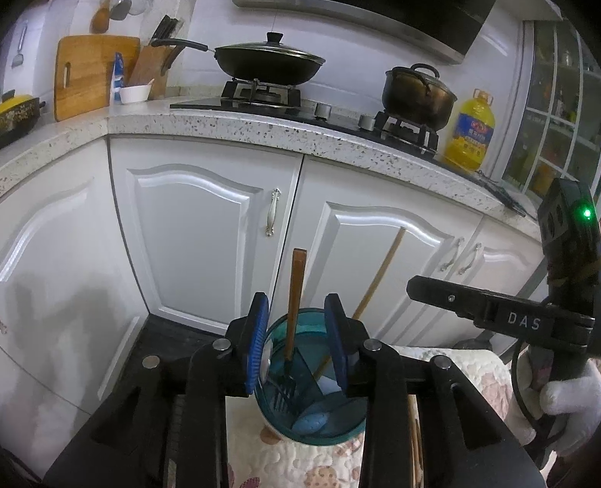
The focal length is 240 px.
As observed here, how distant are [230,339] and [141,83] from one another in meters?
0.906

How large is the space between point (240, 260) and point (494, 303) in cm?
52.0

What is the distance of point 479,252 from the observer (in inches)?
19.83

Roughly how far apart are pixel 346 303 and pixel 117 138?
0.713 m

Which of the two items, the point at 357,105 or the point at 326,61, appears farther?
the point at 357,105

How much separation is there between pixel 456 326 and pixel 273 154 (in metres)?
0.850

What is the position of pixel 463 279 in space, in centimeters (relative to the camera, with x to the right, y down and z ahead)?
(47.3, 10.3, 56.3)

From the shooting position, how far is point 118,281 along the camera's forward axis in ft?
1.760

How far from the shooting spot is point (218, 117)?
34.2cm

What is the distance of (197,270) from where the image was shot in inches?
23.14

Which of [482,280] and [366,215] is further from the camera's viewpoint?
[482,280]

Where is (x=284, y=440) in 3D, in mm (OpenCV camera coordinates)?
(-18, 238, 212)

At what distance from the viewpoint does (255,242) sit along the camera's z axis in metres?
0.520

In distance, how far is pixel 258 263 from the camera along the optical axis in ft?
1.832

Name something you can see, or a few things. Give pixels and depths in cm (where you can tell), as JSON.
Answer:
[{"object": "teal cup", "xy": [310, 382], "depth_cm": 20.4}, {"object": "wooden-handled fork", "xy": [296, 297], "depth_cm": 18.7}, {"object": "thin wooden stick", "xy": [414, 439]}]

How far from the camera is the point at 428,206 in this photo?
0.443 m

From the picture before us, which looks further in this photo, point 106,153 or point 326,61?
point 326,61

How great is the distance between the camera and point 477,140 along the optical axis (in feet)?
2.223
